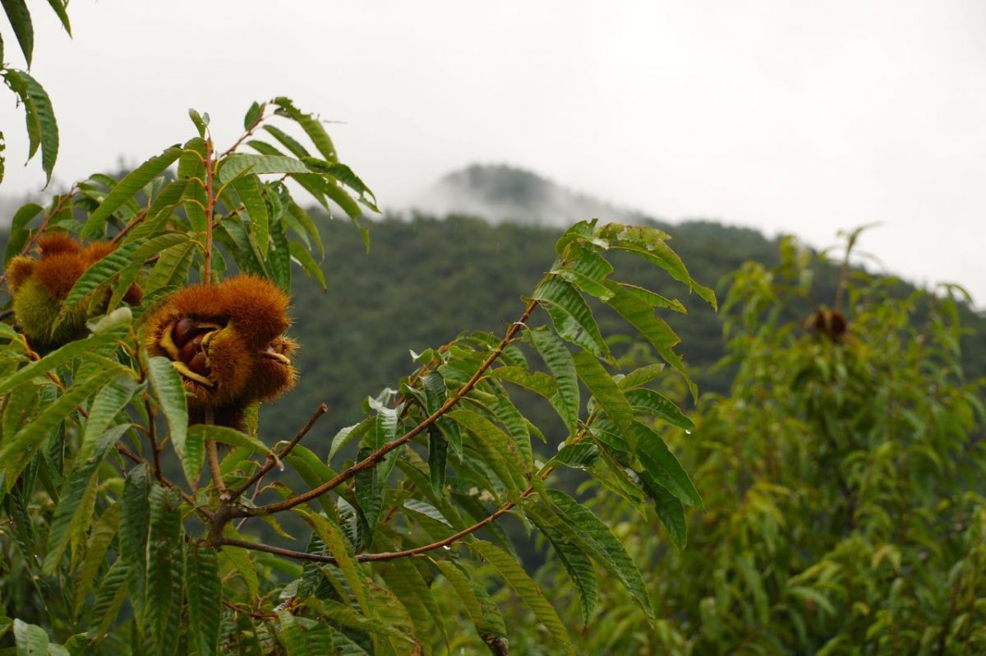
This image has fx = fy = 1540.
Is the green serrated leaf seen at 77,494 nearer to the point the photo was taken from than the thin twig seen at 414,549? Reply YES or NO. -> YES
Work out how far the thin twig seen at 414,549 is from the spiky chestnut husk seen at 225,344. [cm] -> Estimated: 22.3 cm.
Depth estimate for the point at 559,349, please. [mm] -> Its depth is about 1135 mm.
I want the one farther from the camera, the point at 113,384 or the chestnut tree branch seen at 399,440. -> The chestnut tree branch seen at 399,440 sits farther back.
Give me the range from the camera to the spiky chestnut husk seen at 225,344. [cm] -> Around 113.3 cm.
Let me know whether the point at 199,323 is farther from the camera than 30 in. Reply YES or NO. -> YES
